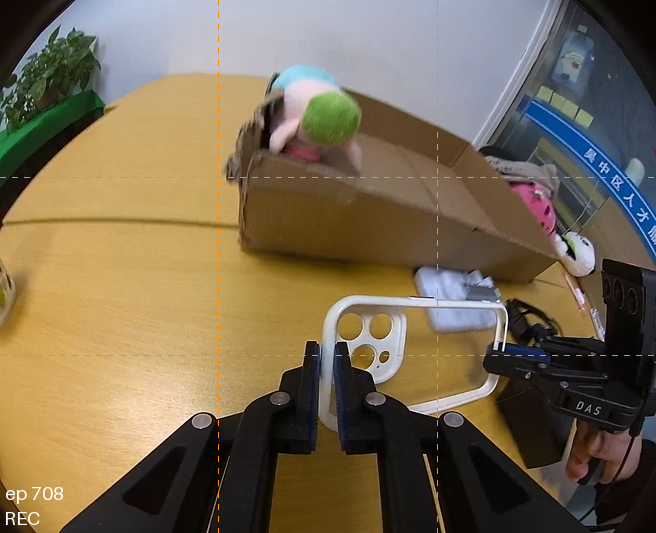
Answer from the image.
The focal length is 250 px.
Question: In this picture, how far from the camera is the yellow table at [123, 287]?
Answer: 146 millimeters

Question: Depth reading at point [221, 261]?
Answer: 186 millimeters

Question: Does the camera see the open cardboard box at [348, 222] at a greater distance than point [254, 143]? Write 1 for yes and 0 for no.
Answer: 0

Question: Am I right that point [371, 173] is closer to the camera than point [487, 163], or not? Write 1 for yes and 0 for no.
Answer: 1

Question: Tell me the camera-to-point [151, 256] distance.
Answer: 168 millimeters

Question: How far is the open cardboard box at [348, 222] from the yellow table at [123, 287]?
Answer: 171 millimeters

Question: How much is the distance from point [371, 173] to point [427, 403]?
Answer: 303 millimeters

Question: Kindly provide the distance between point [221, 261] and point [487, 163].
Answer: 527 millimeters

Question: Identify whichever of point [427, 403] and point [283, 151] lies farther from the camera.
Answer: point [283, 151]

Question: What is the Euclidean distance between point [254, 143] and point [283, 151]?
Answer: 87 millimeters

